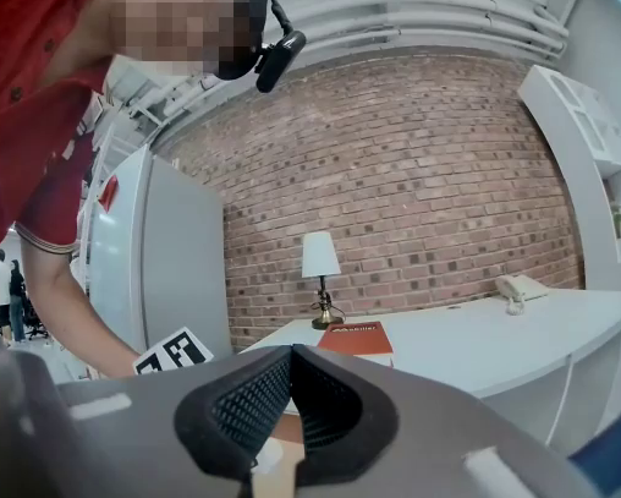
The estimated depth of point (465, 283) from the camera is 71.9 cm.
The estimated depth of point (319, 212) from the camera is 94.9 cm.
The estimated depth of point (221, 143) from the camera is 122.5 cm.
